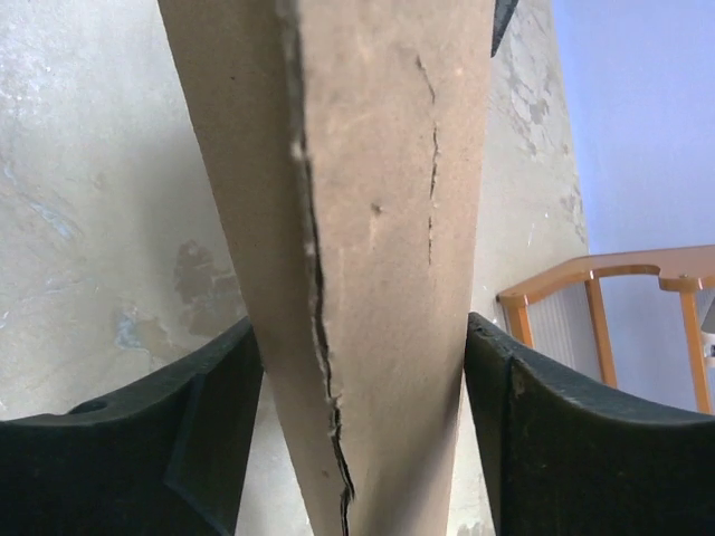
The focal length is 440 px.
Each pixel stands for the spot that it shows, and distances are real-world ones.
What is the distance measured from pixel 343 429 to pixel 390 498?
0.131 ft

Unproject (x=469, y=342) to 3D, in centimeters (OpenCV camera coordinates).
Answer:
(2.9, 1.9, 12.3)

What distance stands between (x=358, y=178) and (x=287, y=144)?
14 millimetres

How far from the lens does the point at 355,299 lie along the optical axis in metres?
0.09

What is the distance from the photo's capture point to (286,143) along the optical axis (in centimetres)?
7.3

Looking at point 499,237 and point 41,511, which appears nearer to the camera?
point 41,511

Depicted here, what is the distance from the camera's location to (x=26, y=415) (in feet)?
0.70

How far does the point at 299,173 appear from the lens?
74 mm

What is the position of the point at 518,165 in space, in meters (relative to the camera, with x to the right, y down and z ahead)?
(0.175, -0.123, 0.498)

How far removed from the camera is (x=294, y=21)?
6.3cm

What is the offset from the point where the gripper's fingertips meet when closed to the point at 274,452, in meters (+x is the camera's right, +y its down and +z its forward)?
(-0.060, 0.104, 0.143)

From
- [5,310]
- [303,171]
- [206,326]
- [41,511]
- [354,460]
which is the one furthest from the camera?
[206,326]

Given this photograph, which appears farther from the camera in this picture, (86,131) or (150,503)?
(86,131)

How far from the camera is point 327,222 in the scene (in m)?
0.08

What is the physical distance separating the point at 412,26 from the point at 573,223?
559mm

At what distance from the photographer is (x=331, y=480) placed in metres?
0.12

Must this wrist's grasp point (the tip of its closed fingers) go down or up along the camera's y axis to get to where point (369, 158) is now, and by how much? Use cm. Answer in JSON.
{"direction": "up", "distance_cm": 3.7}

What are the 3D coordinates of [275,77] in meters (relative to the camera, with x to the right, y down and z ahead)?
(-0.014, -0.031, 0.069)

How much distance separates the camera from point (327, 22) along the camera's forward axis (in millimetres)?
66

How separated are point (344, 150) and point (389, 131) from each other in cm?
1.0

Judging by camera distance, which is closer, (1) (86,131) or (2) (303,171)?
(2) (303,171)

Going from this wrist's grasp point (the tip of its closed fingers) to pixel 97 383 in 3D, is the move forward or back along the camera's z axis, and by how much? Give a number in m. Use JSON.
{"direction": "forward", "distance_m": 0.084}

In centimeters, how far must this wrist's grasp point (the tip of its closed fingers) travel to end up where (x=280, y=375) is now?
4.3

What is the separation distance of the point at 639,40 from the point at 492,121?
0.23m

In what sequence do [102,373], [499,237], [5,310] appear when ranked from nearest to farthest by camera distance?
[5,310]
[102,373]
[499,237]

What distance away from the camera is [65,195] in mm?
230

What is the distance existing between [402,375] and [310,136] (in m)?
0.06
